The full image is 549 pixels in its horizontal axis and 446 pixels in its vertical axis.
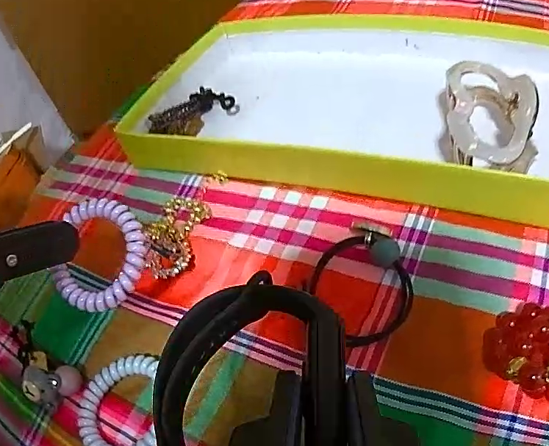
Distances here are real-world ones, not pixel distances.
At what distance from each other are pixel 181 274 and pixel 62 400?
9.3 centimetres

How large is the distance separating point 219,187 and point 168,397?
163 mm

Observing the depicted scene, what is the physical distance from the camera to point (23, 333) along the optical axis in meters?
0.220

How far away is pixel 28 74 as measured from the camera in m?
1.076

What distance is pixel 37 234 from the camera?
0.588 feet

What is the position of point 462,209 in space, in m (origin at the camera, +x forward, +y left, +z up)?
(0.208, -0.091, 0.008)

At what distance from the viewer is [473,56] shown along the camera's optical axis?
28.5cm

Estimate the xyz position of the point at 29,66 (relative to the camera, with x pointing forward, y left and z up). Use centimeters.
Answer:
(107.0, 68.3, 44.5)

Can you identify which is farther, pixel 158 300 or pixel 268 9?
pixel 268 9

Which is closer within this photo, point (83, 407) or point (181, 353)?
point (181, 353)

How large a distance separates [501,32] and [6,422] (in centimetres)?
39.4

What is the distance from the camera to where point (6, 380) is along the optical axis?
0.220 meters

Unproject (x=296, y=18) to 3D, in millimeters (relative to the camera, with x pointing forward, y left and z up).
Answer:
(334, -14, 164)

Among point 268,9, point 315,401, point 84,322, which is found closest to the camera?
point 315,401

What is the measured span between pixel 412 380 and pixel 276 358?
5.9cm

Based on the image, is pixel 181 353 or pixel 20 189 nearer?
pixel 181 353

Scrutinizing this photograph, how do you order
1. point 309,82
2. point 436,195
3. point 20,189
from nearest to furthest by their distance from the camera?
point 436,195 → point 309,82 → point 20,189

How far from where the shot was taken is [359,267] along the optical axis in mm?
206

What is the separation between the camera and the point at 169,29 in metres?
0.893

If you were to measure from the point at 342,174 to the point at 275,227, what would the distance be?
44mm

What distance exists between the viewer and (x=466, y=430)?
0.475ft

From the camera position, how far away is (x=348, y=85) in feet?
0.986

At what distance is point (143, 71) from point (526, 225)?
98.9 cm
